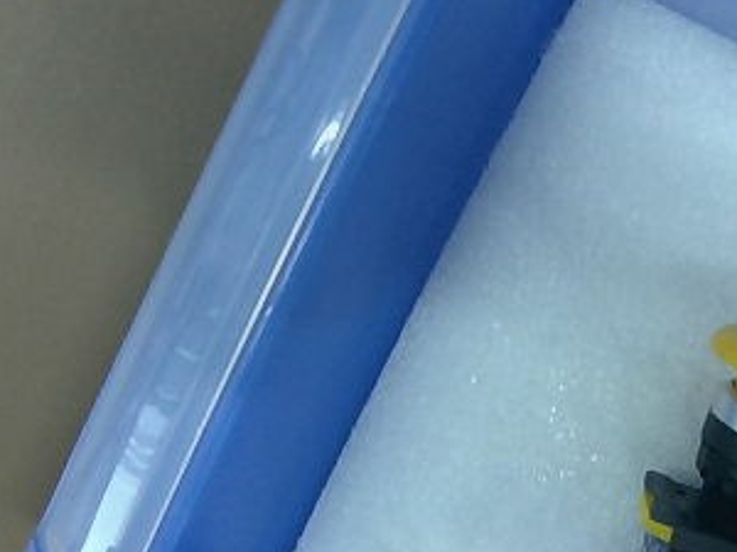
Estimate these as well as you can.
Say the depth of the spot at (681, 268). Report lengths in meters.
0.241
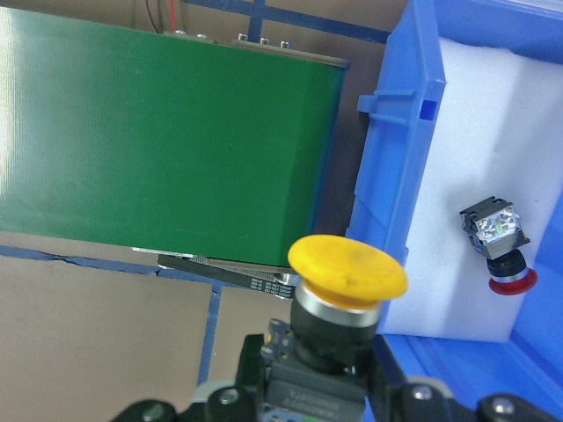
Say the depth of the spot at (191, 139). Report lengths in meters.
0.283
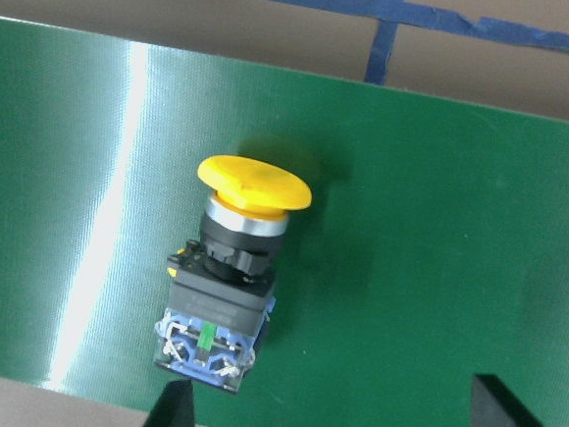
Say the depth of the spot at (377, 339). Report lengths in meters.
0.180
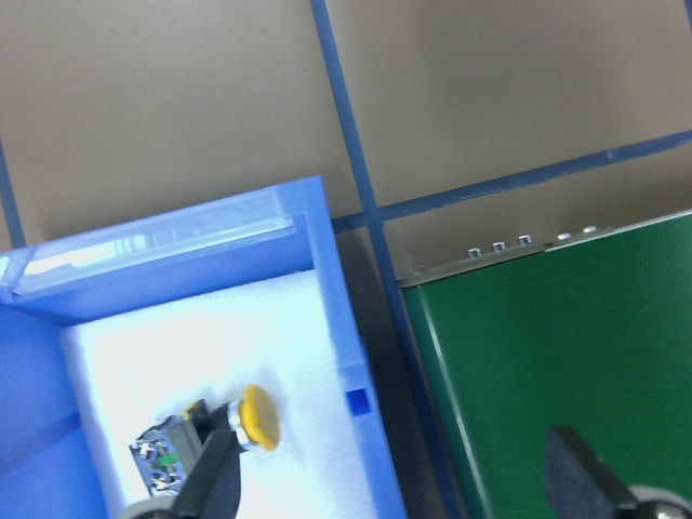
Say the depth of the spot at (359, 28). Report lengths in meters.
0.340
